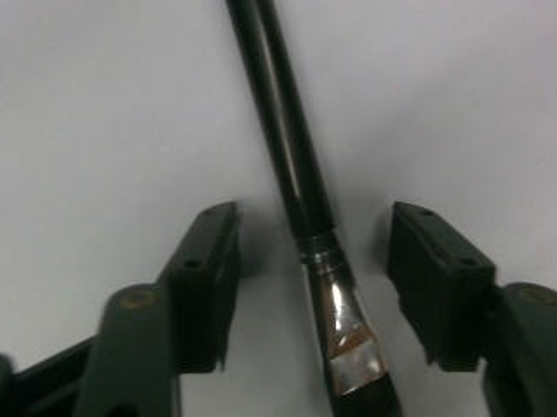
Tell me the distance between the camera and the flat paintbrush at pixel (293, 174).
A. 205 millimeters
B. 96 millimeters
B. 96 millimeters
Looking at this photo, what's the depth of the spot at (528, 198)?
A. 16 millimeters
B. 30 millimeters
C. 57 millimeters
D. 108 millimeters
D. 108 millimeters
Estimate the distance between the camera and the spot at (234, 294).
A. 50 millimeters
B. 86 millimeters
B. 86 millimeters
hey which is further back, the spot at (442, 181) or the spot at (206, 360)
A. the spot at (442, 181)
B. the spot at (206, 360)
A. the spot at (442, 181)
